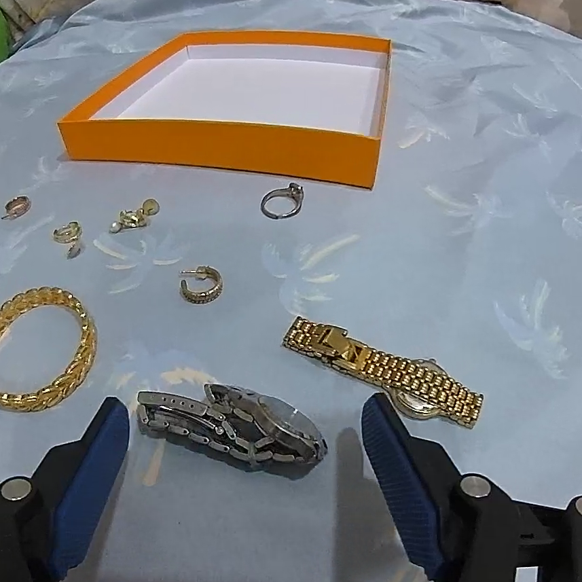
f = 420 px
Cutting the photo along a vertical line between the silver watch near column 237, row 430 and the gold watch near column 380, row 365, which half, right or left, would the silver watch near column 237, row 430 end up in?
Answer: Left.
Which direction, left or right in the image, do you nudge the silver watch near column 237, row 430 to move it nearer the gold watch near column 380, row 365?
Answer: Right.
